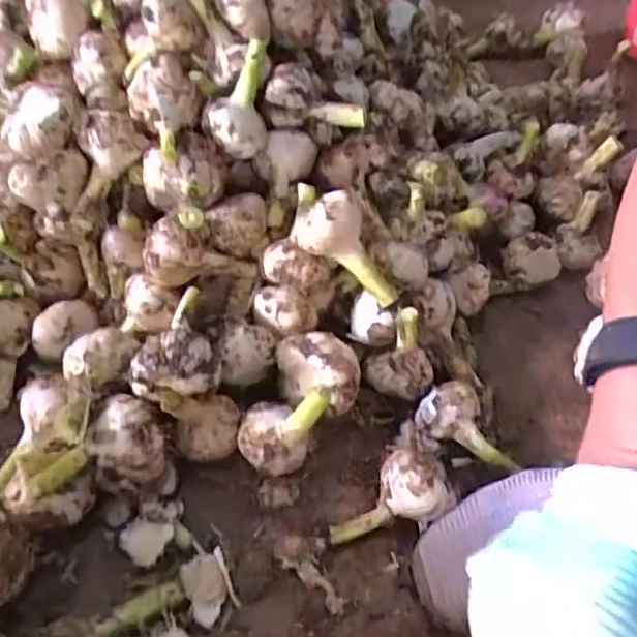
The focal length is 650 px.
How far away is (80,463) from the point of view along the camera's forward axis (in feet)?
1.321

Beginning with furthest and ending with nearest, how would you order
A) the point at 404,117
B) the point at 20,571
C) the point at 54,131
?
the point at 404,117
the point at 54,131
the point at 20,571

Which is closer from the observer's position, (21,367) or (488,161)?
(21,367)

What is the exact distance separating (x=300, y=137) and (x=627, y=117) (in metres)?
0.600

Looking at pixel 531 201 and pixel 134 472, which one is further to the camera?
pixel 531 201

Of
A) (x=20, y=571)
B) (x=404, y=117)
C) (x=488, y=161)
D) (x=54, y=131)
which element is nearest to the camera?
(x=20, y=571)

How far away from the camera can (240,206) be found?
48.5cm

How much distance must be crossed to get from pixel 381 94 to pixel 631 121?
48.3cm

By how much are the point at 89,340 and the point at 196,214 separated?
118 mm

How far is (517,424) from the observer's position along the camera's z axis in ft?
1.694

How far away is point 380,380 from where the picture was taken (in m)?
0.496

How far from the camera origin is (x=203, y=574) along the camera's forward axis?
394mm

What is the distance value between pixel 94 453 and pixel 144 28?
340mm

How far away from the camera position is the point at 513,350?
557 millimetres

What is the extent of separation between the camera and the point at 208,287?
0.507m

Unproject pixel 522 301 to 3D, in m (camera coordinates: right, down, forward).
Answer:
(0.189, -0.016, 0.598)

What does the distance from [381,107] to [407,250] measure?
0.605 feet

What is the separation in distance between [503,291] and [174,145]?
322 millimetres

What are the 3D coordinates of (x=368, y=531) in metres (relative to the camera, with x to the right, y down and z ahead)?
(0.034, 0.142, 0.432)

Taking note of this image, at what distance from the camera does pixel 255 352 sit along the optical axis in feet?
1.541

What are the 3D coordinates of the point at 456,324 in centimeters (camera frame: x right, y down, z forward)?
(11.9, 0.5, 55.7)

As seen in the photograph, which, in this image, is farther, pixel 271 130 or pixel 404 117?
pixel 404 117

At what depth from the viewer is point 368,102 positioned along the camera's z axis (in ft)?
1.869
